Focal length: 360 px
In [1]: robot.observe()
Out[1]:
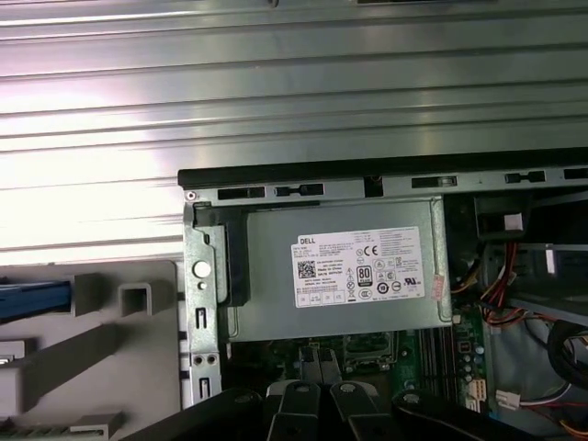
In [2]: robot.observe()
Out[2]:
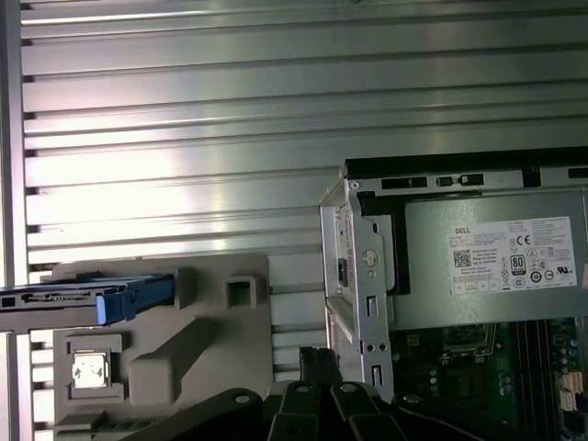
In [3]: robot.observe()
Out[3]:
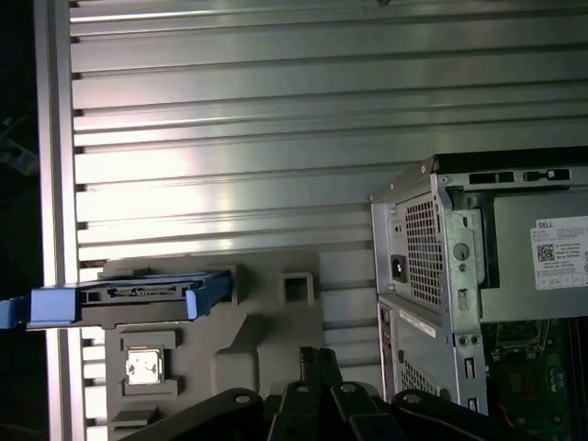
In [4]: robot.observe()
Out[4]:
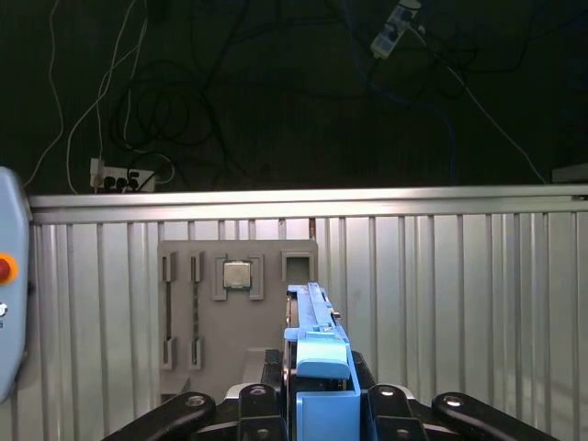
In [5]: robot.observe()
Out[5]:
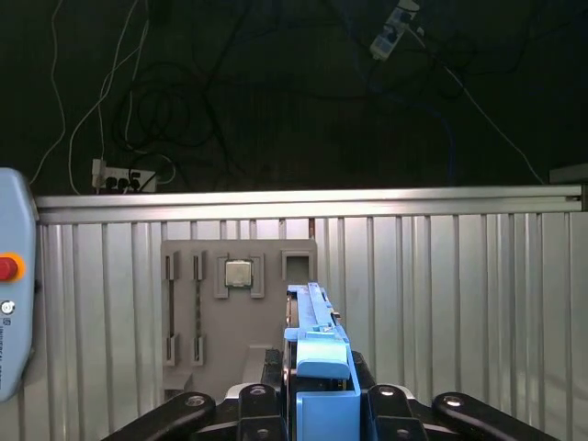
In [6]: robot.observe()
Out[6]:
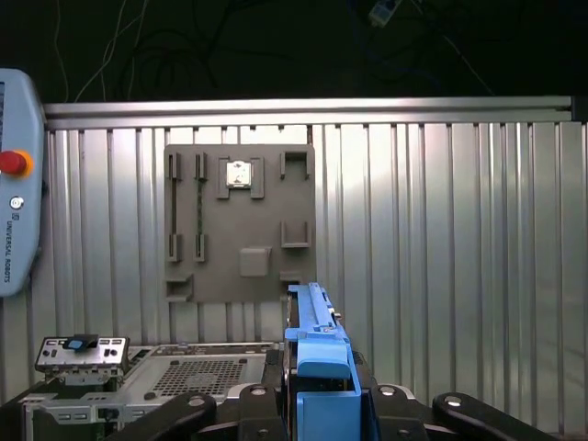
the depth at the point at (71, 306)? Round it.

Approximately 50 cm

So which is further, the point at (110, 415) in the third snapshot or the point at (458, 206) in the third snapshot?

The point at (110, 415) in the third snapshot

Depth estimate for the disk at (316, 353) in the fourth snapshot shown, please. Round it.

Approximately 13 cm

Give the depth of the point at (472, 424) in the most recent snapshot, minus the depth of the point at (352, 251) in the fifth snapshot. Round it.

-40 cm

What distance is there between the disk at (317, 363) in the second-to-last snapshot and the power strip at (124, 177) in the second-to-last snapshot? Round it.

Approximately 135 cm

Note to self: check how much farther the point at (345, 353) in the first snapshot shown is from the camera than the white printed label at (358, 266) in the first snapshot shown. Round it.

Approximately 13 cm

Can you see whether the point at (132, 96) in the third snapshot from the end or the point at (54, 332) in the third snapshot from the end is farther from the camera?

The point at (132, 96) in the third snapshot from the end

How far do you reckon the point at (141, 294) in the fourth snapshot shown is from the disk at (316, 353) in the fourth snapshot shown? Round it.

Approximately 41 cm

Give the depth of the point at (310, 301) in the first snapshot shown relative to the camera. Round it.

Approximately 21 cm

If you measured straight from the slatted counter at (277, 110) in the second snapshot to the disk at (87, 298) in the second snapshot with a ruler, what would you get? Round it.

Approximately 26 cm

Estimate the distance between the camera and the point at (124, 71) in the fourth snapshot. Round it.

Approximately 131 cm

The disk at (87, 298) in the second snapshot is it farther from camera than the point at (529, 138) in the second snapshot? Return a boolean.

False

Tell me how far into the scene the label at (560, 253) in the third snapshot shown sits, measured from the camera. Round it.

Approximately 22 cm

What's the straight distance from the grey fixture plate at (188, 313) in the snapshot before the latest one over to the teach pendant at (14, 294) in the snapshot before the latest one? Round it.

Approximately 22 cm

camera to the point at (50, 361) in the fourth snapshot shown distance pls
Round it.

Approximately 47 cm

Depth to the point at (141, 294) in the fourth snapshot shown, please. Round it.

Approximately 48 cm

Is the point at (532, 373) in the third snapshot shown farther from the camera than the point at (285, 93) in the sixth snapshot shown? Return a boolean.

False

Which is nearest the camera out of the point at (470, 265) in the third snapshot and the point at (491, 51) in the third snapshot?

The point at (470, 265) in the third snapshot

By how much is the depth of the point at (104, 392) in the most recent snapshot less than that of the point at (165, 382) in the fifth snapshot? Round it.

10 cm

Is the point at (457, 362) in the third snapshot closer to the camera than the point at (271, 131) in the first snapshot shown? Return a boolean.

True

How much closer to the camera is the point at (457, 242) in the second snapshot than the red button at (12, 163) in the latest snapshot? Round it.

23 cm

